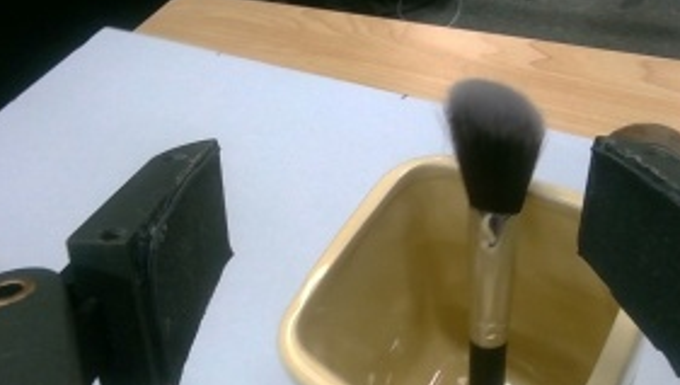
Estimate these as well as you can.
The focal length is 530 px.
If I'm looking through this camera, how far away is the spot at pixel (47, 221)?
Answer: The distance between the lens and the spot at pixel (47, 221) is 0.400 m.
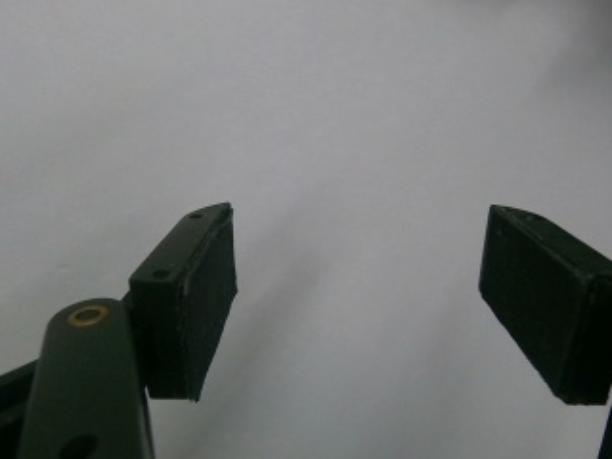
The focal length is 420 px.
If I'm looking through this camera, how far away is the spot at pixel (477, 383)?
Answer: The distance between the lens and the spot at pixel (477, 383) is 0.162 m.
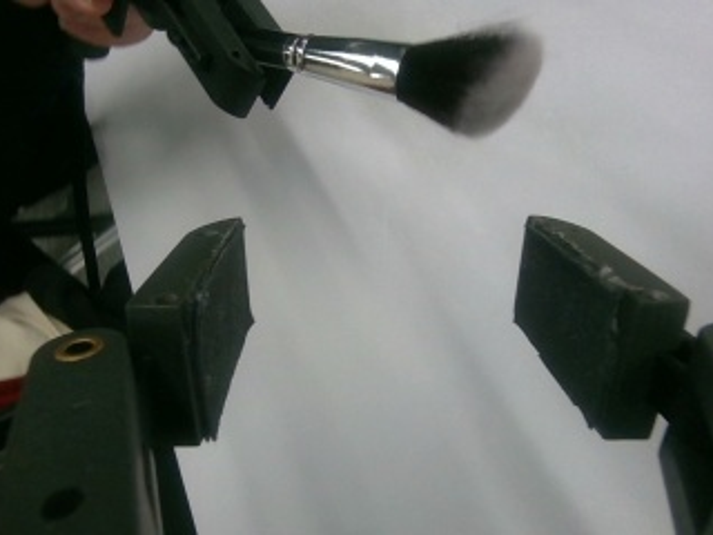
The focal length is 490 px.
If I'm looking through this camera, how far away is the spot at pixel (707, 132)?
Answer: The distance between the lens and the spot at pixel (707, 132) is 0.188 m.
